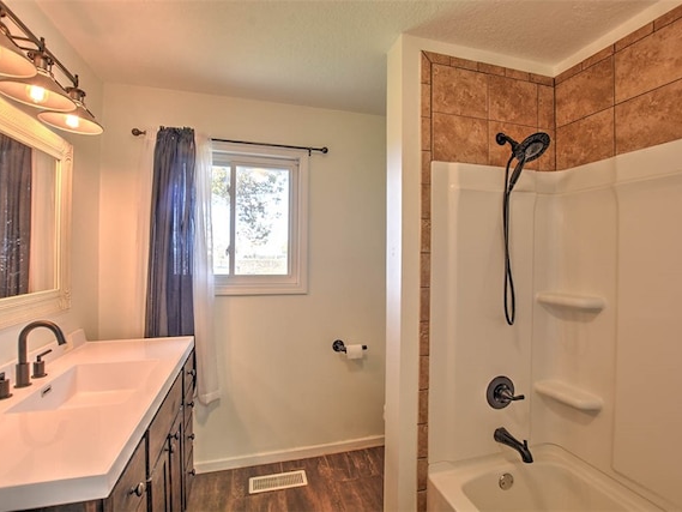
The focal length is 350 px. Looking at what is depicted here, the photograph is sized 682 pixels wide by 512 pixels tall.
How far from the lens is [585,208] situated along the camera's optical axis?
1.57 metres

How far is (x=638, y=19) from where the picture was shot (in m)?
1.38

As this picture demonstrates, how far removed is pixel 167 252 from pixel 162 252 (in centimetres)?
3

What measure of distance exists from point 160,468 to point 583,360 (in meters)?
1.80

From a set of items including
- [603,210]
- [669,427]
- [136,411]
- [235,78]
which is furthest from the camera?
[235,78]

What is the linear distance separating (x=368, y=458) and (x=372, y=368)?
1.94ft

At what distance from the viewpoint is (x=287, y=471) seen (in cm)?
223

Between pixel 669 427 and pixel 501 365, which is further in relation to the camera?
pixel 501 365

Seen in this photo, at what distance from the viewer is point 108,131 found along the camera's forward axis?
79.1 inches

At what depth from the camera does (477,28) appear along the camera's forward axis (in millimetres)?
1477

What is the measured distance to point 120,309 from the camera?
2.04 metres

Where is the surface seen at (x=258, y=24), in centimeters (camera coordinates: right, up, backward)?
(-35, 99, -147)

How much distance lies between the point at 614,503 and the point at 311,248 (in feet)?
6.35

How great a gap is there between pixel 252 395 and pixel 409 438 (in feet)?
3.85

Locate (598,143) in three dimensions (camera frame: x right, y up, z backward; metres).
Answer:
(1.15, 0.50, -1.54)

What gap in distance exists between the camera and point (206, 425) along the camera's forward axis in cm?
220

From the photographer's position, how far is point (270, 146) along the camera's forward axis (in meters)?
2.26

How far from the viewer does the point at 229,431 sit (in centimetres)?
224

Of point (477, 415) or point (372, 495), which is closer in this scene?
point (477, 415)

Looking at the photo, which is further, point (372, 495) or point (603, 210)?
point (372, 495)

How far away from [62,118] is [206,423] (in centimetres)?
183

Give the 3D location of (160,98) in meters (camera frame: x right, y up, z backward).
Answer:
(-1.09, 0.95, -2.09)

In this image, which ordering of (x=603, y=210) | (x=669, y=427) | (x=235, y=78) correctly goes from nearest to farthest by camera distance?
(x=669, y=427)
(x=603, y=210)
(x=235, y=78)
